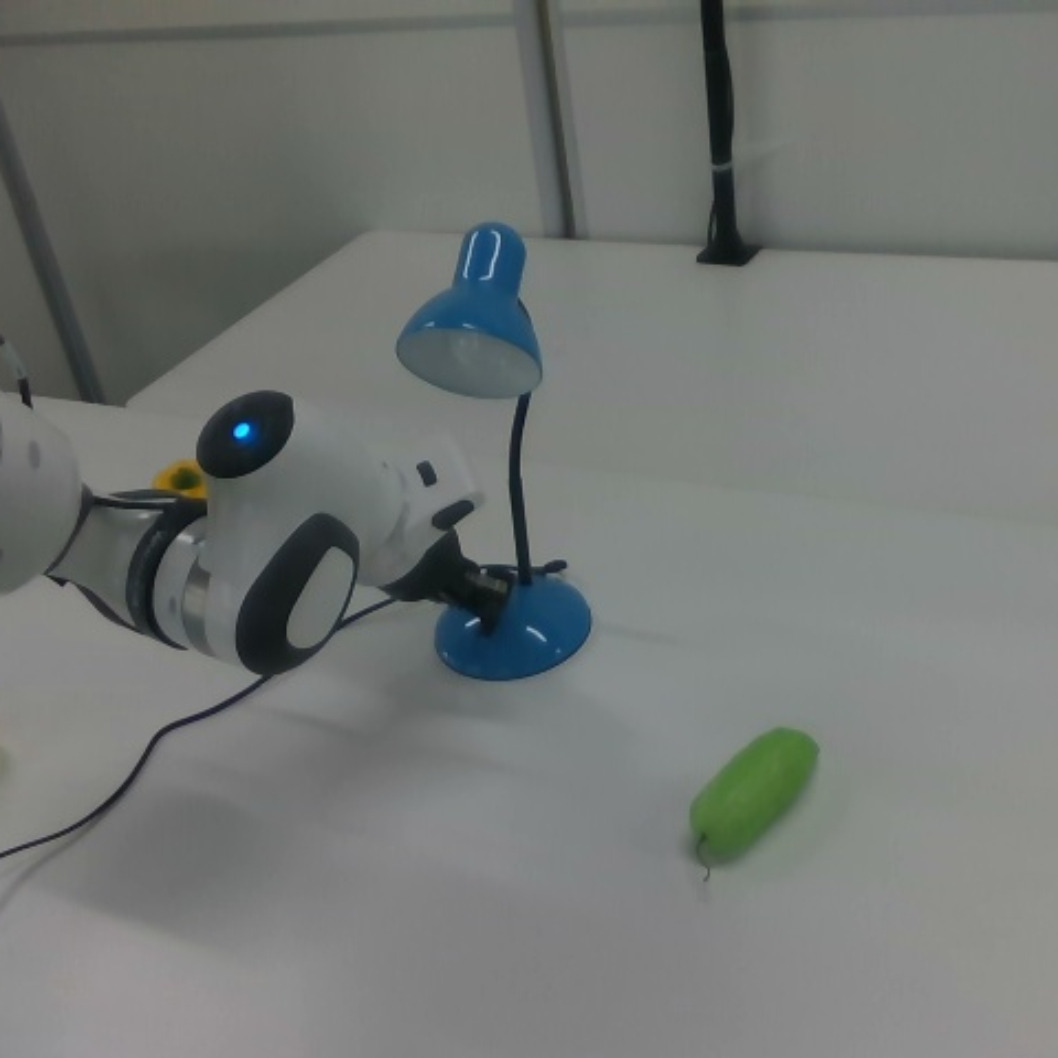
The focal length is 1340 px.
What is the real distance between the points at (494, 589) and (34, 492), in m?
0.442
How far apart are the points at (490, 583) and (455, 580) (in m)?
0.029
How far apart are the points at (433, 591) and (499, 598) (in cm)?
5.6
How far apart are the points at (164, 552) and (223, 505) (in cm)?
6.6
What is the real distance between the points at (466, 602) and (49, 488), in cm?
45.3
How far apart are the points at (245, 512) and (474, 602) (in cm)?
29.4
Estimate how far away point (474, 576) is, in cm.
104.5
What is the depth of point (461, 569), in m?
1.031
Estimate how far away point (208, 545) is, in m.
0.853
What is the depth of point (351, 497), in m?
0.890
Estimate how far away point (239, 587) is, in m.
0.842
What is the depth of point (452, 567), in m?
1.020
